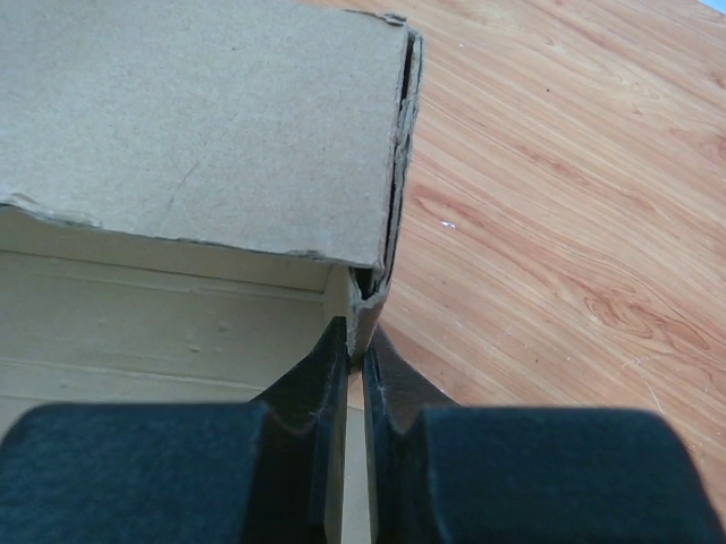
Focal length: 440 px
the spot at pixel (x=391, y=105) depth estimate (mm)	82
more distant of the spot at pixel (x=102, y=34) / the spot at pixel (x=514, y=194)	spot at pixel (x=514, y=194)
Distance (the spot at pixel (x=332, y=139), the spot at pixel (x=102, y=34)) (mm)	49
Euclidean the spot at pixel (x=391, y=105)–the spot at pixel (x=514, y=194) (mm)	241
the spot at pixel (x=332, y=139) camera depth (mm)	78
